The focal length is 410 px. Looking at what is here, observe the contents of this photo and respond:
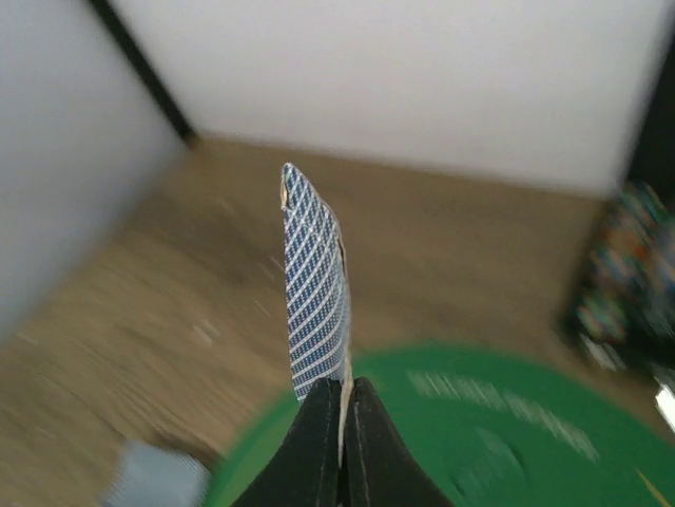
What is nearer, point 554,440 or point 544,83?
point 554,440

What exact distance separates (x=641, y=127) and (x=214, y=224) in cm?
57.8

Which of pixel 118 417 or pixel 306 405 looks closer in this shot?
pixel 306 405

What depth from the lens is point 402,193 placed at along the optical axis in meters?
0.600

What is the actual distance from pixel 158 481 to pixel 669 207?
0.597 metres

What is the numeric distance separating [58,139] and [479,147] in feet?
2.298

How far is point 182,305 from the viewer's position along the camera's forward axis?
0.586 metres

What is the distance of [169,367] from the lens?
1.732 feet

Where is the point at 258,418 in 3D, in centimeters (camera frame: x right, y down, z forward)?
(-8.4, 18.2, 45.1)

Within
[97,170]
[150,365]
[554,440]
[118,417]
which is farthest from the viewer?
[97,170]

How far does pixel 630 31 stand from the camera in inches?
14.71

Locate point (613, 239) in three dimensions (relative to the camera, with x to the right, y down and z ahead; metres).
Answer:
(0.289, -0.015, 0.423)

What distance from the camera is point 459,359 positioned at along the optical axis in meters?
0.429

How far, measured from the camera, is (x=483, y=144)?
1.808 feet

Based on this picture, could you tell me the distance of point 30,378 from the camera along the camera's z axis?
1.911 feet

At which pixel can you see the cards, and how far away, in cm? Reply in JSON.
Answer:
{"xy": [314, 285], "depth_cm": 9.2}

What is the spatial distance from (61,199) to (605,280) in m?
0.848

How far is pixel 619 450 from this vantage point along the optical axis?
0.344 metres
